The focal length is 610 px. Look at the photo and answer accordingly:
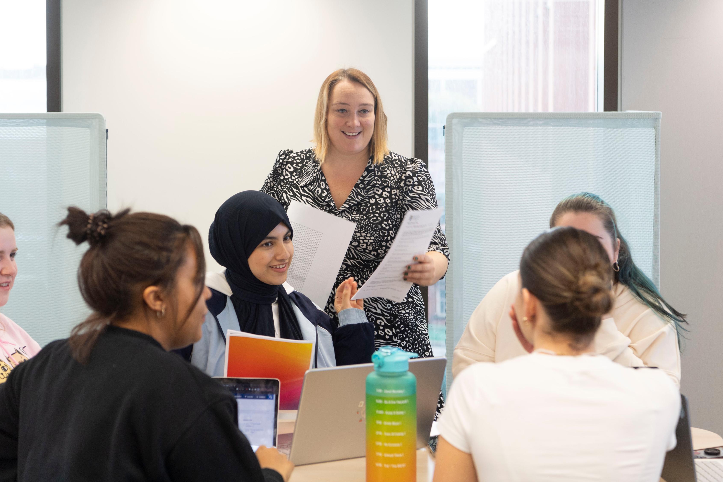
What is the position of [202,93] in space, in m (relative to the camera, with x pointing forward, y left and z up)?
(3.25, 0.85, 0.79)

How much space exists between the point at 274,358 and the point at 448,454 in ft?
2.09

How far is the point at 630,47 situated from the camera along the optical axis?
3.24 meters

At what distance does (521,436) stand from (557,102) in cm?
286

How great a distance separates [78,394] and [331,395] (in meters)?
0.52

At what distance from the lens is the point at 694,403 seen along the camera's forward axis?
10.6ft

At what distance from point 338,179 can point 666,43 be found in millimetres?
2126

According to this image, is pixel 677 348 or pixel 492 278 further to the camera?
pixel 492 278

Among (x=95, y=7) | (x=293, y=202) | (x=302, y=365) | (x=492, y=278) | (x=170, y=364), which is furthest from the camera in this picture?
(x=95, y=7)

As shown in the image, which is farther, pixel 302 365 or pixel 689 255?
pixel 689 255

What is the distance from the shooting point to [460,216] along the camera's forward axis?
2550mm

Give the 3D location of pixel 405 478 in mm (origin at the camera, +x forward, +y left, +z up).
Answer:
(1108, -81, -433)

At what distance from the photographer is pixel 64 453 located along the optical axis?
2.86 feet

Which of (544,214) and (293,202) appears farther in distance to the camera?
(544,214)

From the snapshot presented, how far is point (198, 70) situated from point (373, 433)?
2.64 metres

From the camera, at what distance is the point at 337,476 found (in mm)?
1276

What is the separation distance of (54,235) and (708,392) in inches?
130

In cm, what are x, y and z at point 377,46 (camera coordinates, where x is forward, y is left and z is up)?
(325, -8, 104)

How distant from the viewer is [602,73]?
10.9 feet

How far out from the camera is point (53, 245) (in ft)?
8.51

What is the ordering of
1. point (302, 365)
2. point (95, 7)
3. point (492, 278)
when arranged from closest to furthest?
point (302, 365) → point (492, 278) → point (95, 7)

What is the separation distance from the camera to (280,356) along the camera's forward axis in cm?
150

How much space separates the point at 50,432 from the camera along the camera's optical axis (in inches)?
35.1
